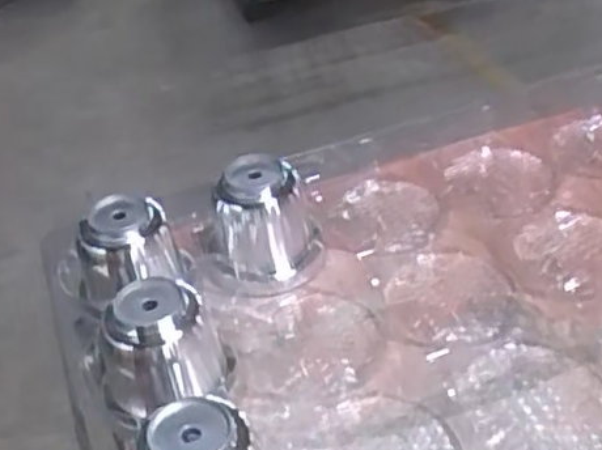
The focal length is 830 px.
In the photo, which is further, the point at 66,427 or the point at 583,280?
the point at 66,427

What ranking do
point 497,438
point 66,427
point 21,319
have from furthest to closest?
point 21,319 > point 66,427 > point 497,438

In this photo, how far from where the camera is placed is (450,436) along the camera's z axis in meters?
0.520

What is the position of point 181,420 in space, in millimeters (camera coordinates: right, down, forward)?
(-64, 104, 442)

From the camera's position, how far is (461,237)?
2.190 feet

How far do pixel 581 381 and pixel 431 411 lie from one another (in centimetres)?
10.0

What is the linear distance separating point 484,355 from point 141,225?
25.3 centimetres

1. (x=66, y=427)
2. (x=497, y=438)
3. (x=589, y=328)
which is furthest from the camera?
(x=66, y=427)

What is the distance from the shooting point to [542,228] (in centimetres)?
66.4

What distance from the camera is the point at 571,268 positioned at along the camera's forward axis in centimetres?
62.4

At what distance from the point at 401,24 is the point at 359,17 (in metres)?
0.177

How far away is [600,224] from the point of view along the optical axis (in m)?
0.667

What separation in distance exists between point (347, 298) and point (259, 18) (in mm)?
2227

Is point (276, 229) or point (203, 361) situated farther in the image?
point (276, 229)

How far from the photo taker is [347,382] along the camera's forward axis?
1.834 feet

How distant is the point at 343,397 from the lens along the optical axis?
549 mm

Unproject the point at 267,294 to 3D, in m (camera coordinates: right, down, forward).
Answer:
(-0.025, 0.053, 0.631)

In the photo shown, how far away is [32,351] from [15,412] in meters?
0.132

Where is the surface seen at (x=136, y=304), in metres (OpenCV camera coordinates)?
(-0.104, 0.050, 0.521)

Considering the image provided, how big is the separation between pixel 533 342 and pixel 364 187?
0.212 metres

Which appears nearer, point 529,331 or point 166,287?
point 166,287

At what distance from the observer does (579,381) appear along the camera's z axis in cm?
54.6

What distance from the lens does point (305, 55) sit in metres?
2.480
